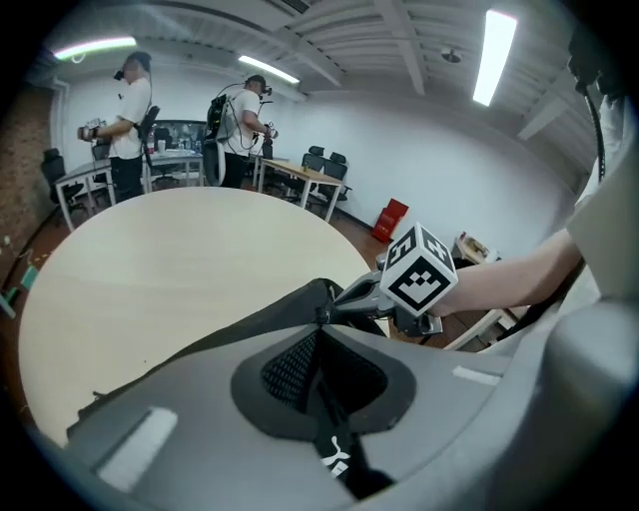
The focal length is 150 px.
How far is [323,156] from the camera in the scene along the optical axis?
10.247 ft

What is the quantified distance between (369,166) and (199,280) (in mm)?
3147

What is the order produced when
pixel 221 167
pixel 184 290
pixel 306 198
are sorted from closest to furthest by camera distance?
pixel 184 290
pixel 221 167
pixel 306 198

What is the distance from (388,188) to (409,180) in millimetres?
400

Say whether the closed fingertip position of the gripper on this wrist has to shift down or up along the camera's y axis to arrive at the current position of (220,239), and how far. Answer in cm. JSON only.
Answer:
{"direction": "up", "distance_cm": 8.8}

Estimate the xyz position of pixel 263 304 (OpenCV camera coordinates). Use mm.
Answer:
(-98, 95, 253)

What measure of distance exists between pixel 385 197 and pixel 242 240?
2821 millimetres

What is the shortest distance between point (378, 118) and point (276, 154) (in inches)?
118.45

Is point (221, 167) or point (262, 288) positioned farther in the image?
point (221, 167)

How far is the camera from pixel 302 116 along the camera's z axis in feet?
10.187

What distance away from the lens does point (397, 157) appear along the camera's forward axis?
7.251 feet

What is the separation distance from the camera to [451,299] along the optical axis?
0.142m

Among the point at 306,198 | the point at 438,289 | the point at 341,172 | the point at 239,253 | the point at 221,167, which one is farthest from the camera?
the point at 341,172

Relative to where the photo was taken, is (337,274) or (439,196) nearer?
(337,274)

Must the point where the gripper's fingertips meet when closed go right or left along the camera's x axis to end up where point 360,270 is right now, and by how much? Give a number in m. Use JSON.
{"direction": "right", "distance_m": 0.116}

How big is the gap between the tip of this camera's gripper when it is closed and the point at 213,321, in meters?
0.201

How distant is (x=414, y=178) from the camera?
7.040 ft

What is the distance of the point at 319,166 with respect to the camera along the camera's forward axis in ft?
8.466

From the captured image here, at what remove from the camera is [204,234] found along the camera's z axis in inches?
13.68

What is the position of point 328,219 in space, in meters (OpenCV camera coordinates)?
(0.193, -0.572, 2.553)

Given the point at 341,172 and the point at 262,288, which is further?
the point at 341,172

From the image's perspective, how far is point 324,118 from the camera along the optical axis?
277.9cm

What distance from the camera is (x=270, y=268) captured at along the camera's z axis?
0.329 meters

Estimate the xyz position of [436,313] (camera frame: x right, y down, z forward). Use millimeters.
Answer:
(156, 81, 159)

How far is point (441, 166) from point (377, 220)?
4.675ft

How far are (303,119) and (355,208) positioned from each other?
276.6cm

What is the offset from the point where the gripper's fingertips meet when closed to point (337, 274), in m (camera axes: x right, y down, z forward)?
(0.044, 0.005, 0.271)
